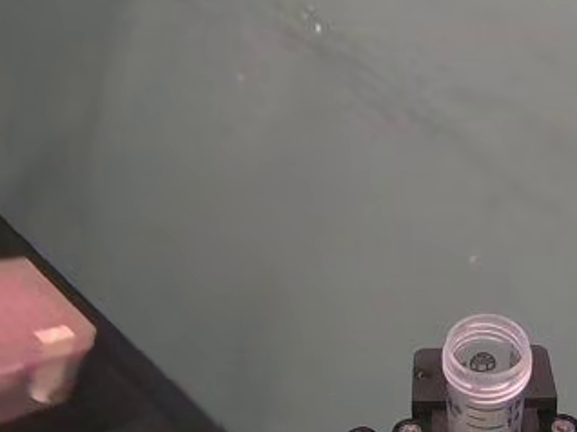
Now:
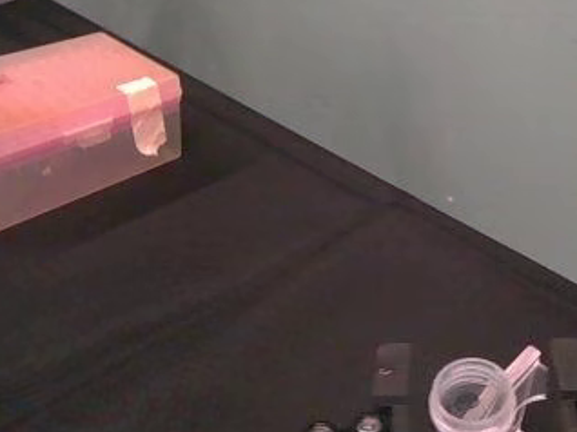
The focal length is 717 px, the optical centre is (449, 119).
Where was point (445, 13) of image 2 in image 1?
[329, 258]
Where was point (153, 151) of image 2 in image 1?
[44, 397]
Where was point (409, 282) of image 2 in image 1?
out of view
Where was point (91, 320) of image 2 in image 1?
out of view
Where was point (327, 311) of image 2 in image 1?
out of view
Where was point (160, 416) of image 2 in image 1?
out of view
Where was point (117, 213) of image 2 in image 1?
out of view
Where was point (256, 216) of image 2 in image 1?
out of view
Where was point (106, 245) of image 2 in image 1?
out of view
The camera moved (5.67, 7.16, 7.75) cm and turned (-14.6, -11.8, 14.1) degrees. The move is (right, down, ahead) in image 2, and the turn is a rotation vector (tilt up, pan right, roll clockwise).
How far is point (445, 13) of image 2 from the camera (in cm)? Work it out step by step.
In image 1: (329, 258)
Lens distortion: small
With the camera's turn undone = (329, 258) rotated by (14.6, 11.8, -14.1) degrees = (492, 81)
Shift in y = 81 − 13 = 68 px
Pixels from centre = 81 − 119 = -38 px
Depth = (focal length × move down − pixels from centre × move ahead) ÷ shift = (717 × 7.16 − (-38) × 7.75) ÷ 68 = (5133.72 − (-294.5)) ÷ 68 = 5428.22 ÷ 68 = 79.8 cm
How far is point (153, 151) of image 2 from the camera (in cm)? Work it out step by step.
In image 1: (44, 397)
Lens distortion: small
With the camera's turn undone = (44, 397) rotated by (14.6, 11.8, -14.1) degrees = (286, 249)
Shift in x = 286 − 153 = 133 px
Pixels from centre = 286 − 449 = -163 px
Depth = (focal length × move right − pixels from centre × move ahead) ÷ shift = (717 × 5.67 − (-163) × 7.75) ÷ 133 = (4065.39 − (-1263.25)) ÷ 133 = 5328.64 ÷ 133 = 40.1 cm
